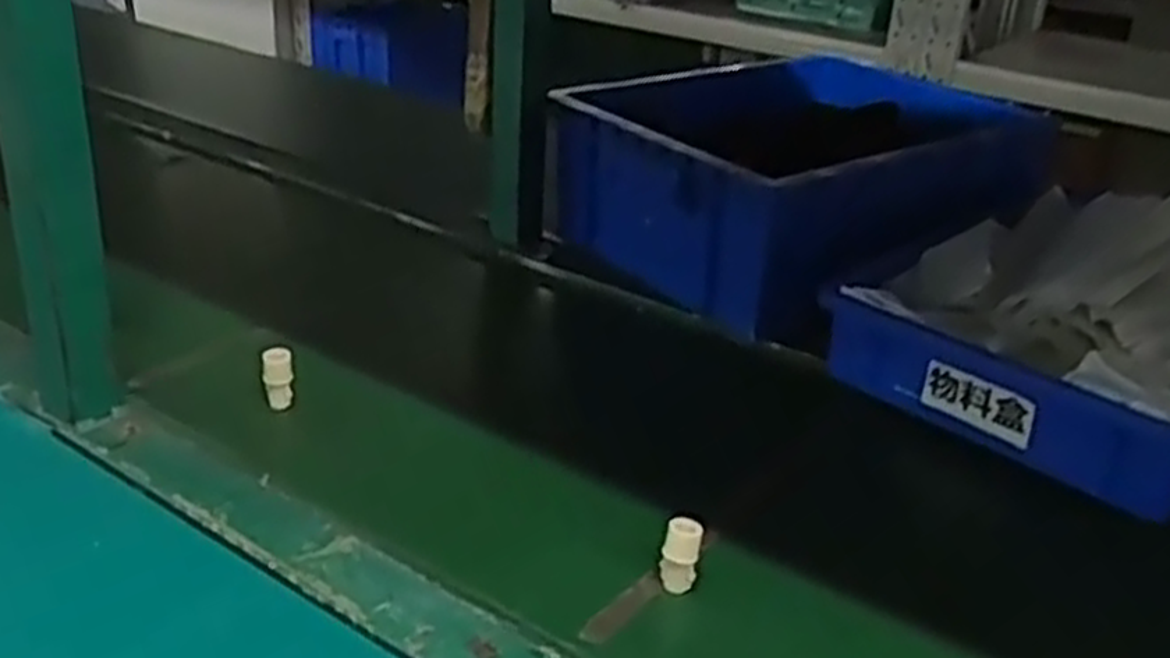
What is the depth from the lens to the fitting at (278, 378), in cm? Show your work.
Edge pixels: (275, 346), (281, 411)
Actual size across the view ≈ 4.6 cm
Size in pixels = √((281 − 275)² + (411 − 346)²) = 65 px
Focal length ≈ 1110 px
Distance from the camera = focal length × actual size / size in pixels = 1110 × 4.6 / 65 = 78.6 cm
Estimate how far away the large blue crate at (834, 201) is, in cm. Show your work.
Edge pixels: (556, 201), (1047, 178)
Actual size across the view ≈ 45.2 cm
Size in pixels = √((1047 − 556)² + (201 − 178)²) = 492 px
Distance from the camera = focal length × actual size / size in pixels = 1110 × 45.2 / 492 = 102.0 cm
